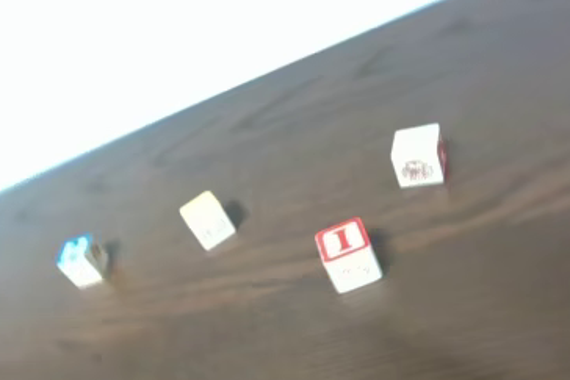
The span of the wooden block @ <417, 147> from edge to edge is 3 cm.
